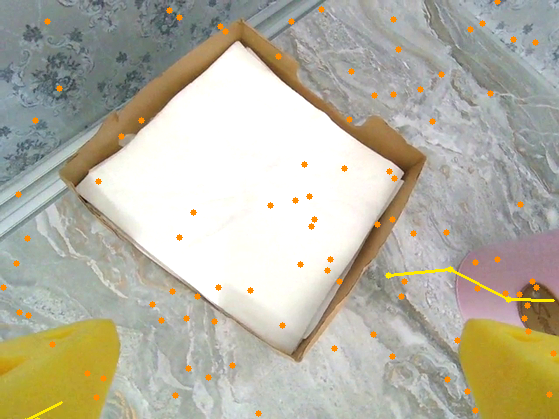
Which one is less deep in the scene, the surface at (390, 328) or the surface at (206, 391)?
the surface at (206, 391)
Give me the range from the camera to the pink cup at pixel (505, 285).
27.6cm
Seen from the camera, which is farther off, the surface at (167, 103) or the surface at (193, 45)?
the surface at (193, 45)
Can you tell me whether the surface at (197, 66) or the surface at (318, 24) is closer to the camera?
the surface at (197, 66)
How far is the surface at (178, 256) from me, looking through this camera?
25.1cm
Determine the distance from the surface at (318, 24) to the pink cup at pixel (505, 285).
33.1cm
